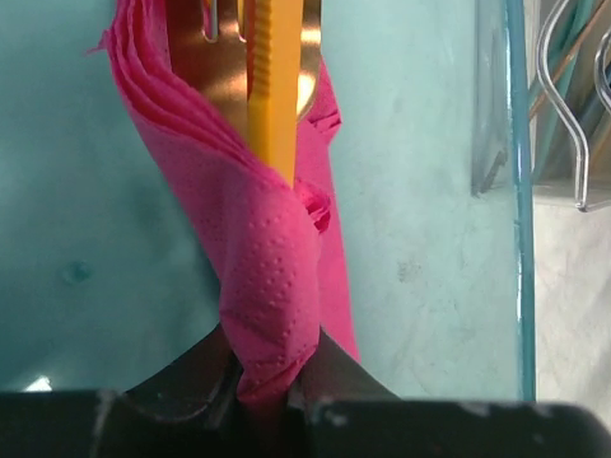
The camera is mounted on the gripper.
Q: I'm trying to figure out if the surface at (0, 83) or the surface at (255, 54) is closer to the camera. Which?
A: surface at (255, 54)
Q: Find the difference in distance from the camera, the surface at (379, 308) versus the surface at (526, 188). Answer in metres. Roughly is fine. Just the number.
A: 0.09
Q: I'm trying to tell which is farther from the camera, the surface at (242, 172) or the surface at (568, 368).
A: surface at (568, 368)
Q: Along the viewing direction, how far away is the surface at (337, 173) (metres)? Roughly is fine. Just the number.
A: 0.23
